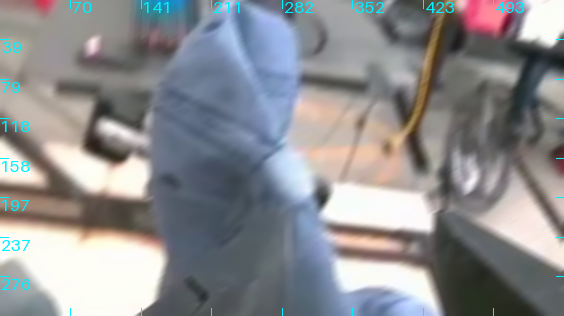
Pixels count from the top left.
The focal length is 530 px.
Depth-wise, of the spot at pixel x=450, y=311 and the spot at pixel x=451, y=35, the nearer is the spot at pixel x=450, y=311.
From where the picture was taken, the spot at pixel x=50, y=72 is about 3.3 feet away.
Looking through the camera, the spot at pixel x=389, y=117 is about 10.0 feet away.
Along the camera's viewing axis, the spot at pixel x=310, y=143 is 8.8 feet out.
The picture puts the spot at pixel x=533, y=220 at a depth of 8.1 feet.
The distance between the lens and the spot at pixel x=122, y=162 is 1.4 feet.
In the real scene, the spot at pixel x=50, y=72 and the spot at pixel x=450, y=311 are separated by 3.4 feet, point to point.
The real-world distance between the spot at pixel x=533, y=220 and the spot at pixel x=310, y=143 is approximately 3.7 feet.
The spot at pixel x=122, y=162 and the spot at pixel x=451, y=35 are 7.7 feet apart.
